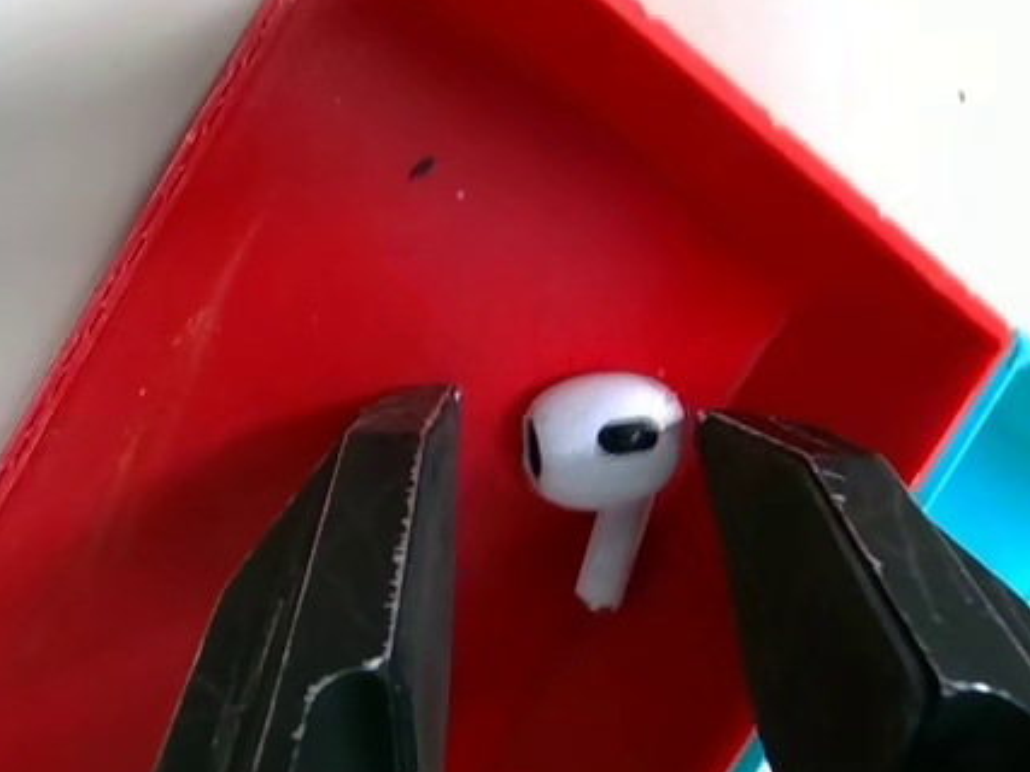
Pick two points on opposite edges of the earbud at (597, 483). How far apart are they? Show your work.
Actual size ≈ 1.6 cm
Opposite edges: (523, 453), (650, 505)
Apparent size = sqrt((650 - 523)^2 + (505 - 453)^2) = 137 px
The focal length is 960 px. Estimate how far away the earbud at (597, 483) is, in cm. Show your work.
Distance from the camera = focal length * actual size / apparent size = 960 * 1.6 / 137 = 11.2 cm
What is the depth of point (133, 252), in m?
0.092
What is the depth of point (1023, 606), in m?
0.066
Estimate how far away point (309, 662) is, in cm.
6.0
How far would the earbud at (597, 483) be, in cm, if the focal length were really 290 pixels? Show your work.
Distance from the camera = focal length * actual size / apparent size = 290 * 1.6 / 137 = 3.4 cm
